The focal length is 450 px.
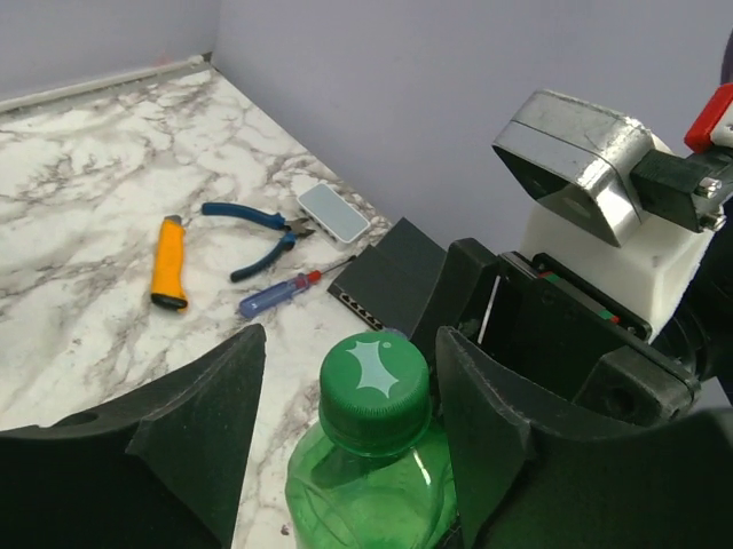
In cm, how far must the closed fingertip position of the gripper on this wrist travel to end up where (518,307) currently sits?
7.0

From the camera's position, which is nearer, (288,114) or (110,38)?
(110,38)

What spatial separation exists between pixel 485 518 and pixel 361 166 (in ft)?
2.380

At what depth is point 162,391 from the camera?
0.090 meters

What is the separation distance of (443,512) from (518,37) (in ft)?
1.860

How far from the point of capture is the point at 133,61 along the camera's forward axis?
2.241 ft

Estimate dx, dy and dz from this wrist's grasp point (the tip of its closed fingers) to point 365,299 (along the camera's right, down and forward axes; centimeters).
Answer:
(0.1, 0.6, 45.2)

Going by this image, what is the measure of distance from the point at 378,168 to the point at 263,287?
0.304 metres

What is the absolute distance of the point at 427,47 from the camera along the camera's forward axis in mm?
604

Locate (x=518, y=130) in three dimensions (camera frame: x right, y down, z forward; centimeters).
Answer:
(4.6, -4.7, 13.9)

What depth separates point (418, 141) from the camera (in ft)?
2.245

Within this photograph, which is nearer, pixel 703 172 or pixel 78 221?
pixel 703 172

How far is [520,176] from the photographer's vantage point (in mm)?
148

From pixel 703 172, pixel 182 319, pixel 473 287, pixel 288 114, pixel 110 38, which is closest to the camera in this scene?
pixel 703 172

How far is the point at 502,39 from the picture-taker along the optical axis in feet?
1.812

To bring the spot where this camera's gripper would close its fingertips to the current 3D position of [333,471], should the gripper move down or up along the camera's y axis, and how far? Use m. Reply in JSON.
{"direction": "down", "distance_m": 0.040}

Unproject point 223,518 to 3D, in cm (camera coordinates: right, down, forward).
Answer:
(-3.4, 5.5, 10.3)

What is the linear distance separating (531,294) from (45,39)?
2.232 feet

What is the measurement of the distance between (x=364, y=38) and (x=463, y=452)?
67.0 centimetres

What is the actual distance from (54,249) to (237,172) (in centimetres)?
26.4

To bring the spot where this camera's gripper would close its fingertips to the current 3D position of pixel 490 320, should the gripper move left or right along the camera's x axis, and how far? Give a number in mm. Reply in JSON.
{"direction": "right", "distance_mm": 57}

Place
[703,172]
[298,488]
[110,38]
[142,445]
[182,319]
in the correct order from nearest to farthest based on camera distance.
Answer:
[142,445], [703,172], [298,488], [182,319], [110,38]

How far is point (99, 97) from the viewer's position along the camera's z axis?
62.4 cm

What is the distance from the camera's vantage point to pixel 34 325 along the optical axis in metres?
0.433

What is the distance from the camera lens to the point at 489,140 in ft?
2.055

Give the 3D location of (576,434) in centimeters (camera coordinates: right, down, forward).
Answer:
(2.9, 2.2, 6.3)

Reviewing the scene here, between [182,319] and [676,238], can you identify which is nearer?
[676,238]
